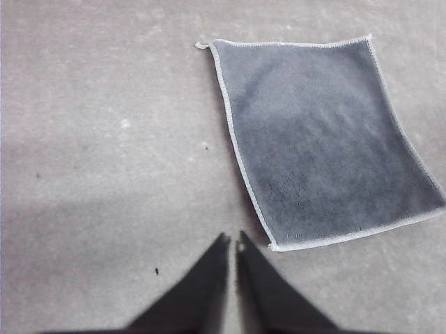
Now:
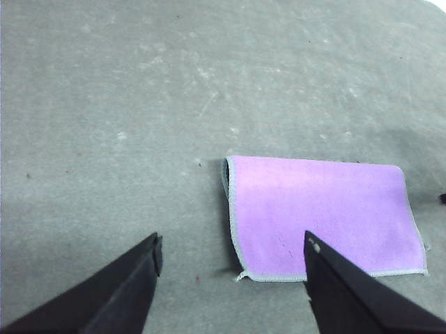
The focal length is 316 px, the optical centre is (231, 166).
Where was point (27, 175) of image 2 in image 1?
[37, 175]
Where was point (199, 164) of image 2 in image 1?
[206, 147]
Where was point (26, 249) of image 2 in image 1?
[46, 249]
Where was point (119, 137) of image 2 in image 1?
[123, 125]
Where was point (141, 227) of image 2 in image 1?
[152, 219]
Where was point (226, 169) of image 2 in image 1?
[233, 151]
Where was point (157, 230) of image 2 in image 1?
[168, 220]
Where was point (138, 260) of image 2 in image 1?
on the gripper
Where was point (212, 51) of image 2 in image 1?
[216, 11]
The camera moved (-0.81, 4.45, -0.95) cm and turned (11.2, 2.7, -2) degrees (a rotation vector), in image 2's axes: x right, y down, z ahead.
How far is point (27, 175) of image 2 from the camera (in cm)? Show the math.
Same point in image 1: (37, 175)
Lens distortion: small
Corrected for the turn = (37, 175) rotated by (-11.2, -2.7, 2) degrees = (10, 232)
Parallax in y = 232 - 175 = 57 px
Pixels from centre = 232 - 166 = 66 px
Depth = (focal length * move down - pixels from centre * move ahead) / parallax = (316 * 4.45 - 66 * (-0.95)) / 57 = (1406.2 - (-62.7)) / 57 = 1468.9 / 57 = 25.8 cm
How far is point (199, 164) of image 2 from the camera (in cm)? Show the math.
Same point in image 1: (206, 147)
Lens distortion: small
Corrected for the turn = (206, 147) rotated by (-11.2, -2.7, 2) degrees = (190, 208)
Parallax in y = 208 - 164 = 44 px
Pixels from centre = 208 - 166 = 42 px
Depth = (focal length * move down - pixels from centre * move ahead) / parallax = (316 * 4.45 - 42 * (-0.95)) / 44 = (1406.2 - (-39.9)) / 44 = 1446.1 / 44 = 32.9 cm
